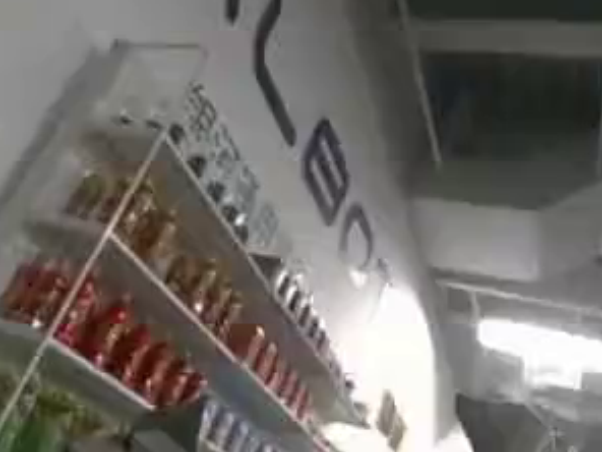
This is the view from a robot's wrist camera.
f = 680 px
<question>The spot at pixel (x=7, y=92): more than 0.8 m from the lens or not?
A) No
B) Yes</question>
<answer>B) Yes</answer>
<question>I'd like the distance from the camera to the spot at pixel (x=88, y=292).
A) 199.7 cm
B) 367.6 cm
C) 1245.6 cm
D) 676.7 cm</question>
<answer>A) 199.7 cm</answer>
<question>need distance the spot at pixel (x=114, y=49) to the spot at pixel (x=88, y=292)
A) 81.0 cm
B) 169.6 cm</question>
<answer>A) 81.0 cm</answer>
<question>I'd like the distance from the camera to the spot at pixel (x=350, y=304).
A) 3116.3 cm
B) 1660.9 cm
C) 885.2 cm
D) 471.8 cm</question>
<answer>D) 471.8 cm</answer>
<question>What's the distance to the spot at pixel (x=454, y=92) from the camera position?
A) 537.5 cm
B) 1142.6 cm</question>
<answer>A) 537.5 cm</answer>
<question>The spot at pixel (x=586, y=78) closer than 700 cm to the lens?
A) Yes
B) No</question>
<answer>A) Yes</answer>
